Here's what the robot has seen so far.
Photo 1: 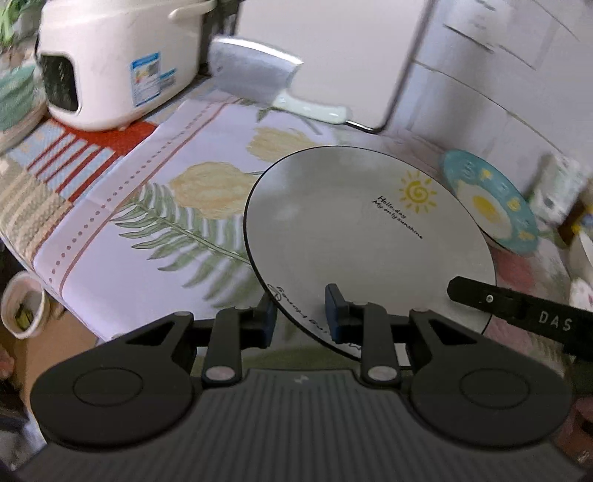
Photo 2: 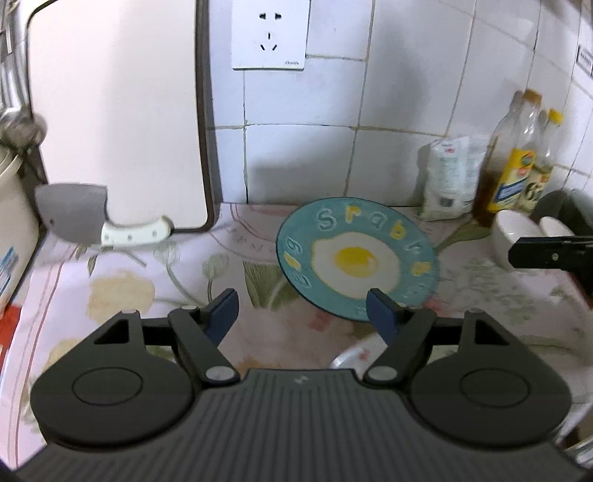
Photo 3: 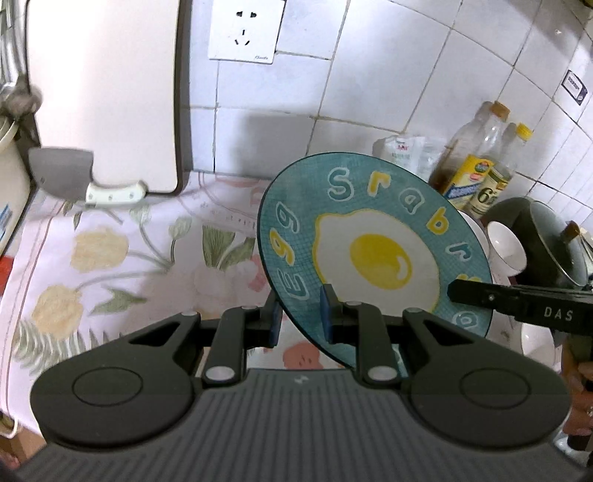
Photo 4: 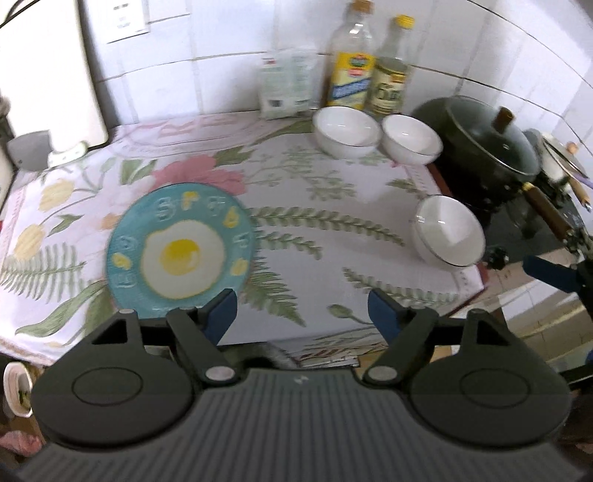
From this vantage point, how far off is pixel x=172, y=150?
46.6cm
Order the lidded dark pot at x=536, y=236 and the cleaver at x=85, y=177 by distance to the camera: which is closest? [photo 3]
The cleaver
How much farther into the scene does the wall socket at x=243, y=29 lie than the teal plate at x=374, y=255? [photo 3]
7.2cm
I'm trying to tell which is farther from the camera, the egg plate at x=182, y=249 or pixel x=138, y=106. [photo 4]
Pixel x=138, y=106
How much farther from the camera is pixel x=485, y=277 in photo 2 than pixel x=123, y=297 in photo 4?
6.0cm
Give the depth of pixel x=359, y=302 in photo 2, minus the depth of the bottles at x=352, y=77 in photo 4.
-16.5cm
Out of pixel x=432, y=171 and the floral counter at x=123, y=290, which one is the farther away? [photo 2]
Pixel x=432, y=171
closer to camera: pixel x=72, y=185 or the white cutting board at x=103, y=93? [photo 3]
The white cutting board at x=103, y=93
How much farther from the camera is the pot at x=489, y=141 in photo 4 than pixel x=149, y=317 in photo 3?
12.3cm
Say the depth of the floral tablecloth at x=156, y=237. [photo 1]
23.0cm
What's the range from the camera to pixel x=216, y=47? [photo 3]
29.2cm
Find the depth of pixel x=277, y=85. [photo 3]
35.4cm
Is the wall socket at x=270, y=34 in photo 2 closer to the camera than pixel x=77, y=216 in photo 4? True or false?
True
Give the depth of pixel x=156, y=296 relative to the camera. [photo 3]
31.2cm
